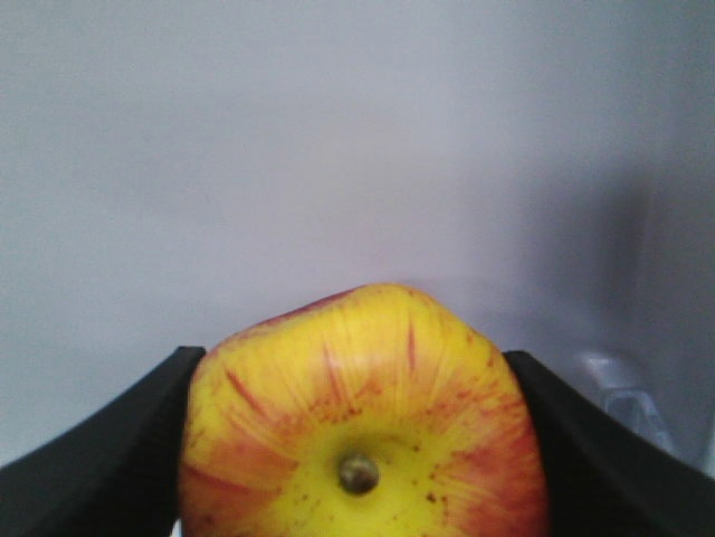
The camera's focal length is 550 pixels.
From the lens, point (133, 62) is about 4.9 inches away.
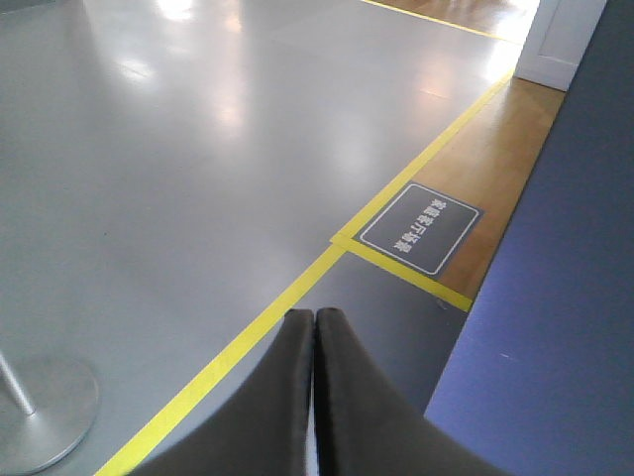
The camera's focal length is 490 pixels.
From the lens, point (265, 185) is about 71.4 inches away.
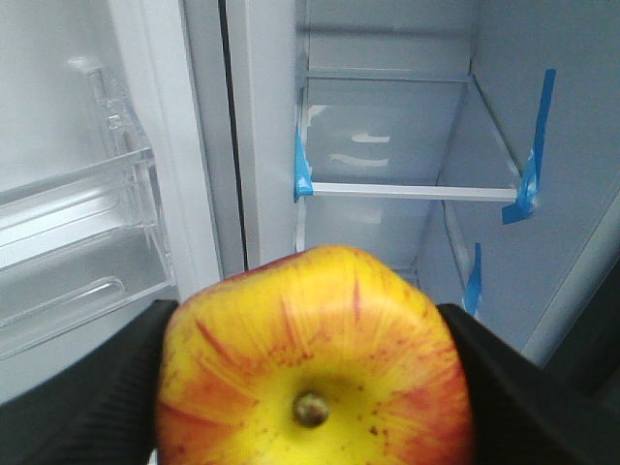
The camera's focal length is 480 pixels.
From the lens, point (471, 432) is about 2.6 inches away.
